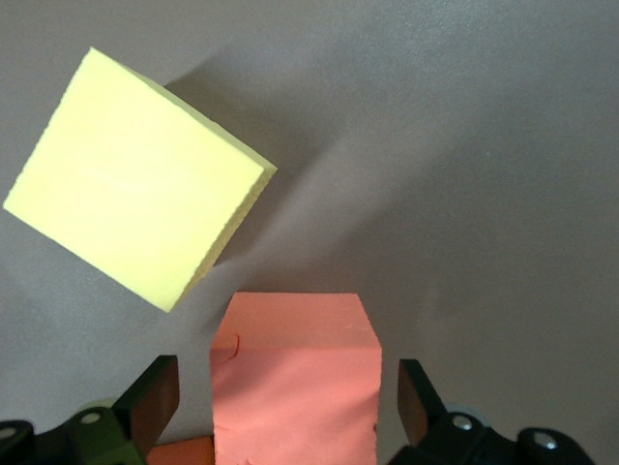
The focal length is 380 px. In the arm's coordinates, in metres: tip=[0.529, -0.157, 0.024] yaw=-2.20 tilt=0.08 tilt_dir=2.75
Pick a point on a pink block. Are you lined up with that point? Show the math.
Pink block: pixel (295, 357)
Spot straight below the gripper: (289, 378)
Error right in the picture ≈ 0.004 m
Error up in the picture ≈ 0.023 m
Picture right, in the arm's axes = (cos(yaw), sin(yaw)) = (cos(-2.20), sin(-2.20)) = (-0.589, -0.808)
Picture up, in the arm's axes = (-sin(yaw), cos(yaw)) = (0.808, -0.589)
Move = error right * picture right + error up * picture up = 0.004 * (-0.589, -0.808) + 0.023 * (0.808, -0.589) = (0.016, -0.017) m
Goal = tip + move = (0.529, -0.157) + (0.016, -0.017) = (0.545, -0.174) m
Length of the move = sqrt(0.016^2 + (-0.017)^2) = 0.023 m
Lined up (within 0.02 m)? 0.023 >= 0.02, so no
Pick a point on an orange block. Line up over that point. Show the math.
Orange block: pixel (194, 450)
Spot straight below the gripper: (289, 378)
Error right in the picture ≈ -0.053 m
Error up in the picture ≈ -0.056 m
Picture right, in the arm's axes = (cos(yaw), sin(yaw)) = (cos(-2.20), sin(-2.20)) = (-0.589, -0.808)
Picture up, in the arm's axes = (-sin(yaw), cos(yaw)) = (0.808, -0.589)
Move = error right * picture right + error up * picture up = -0.053 * (-0.589, -0.808) + (-0.056) * (0.808, -0.589) = (-0.014, 0.076) m
Goal = tip + move = (0.529, -0.157) + (-0.014, 0.076) = (0.515, -0.081) m
Length of the move = sqrt((-0.014)^2 + 0.076^2) = 0.077 m
Lined up before moving (within 0.02 m)? 0.077 >= 0.02, so no
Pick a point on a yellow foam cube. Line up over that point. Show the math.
Yellow foam cube: pixel (132, 179)
Spot straight below the gripper: (289, 378)
Error right in the picture ≈ -0.046 m
Error up in the picture ≈ 0.087 m
Picture right, in the arm's axes = (cos(yaw), sin(yaw)) = (cos(-2.20), sin(-2.20)) = (-0.589, -0.808)
Picture up, in the arm's axes = (-sin(yaw), cos(yaw)) = (0.808, -0.589)
Move = error right * picture right + error up * picture up = -0.046 * (-0.589, -0.808) + 0.087 * (0.808, -0.589) = (0.097, -0.014) m
Goal = tip + move = (0.529, -0.157) + (0.097, -0.014) = (0.626, -0.171) m
Length of the move = sqrt(0.097^2 + (-0.014)^2) = 0.098 m
Lined up before moving (within 0.02 m)? 0.098 >= 0.02, so no
